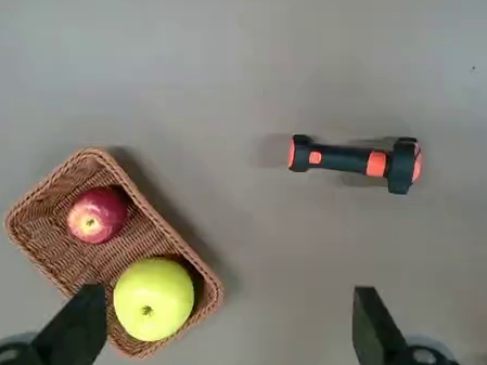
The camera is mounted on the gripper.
Input: Sideways adjustment for the scanner?
Output: Right: 13.2cm.
Input: what's the forward distance to the scanner from the fingertips along the approach axis
Output: 40.1cm.
